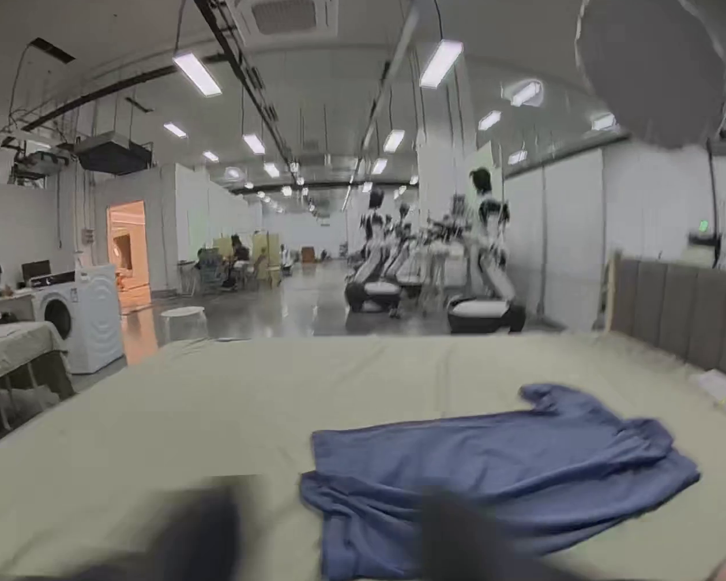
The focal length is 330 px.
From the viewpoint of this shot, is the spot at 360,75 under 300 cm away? No.
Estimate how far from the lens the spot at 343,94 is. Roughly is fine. About 751 cm.
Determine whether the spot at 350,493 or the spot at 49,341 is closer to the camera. The spot at 350,493.
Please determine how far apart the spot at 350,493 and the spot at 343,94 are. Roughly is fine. About 889 cm.
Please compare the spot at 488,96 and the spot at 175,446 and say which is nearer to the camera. The spot at 175,446.
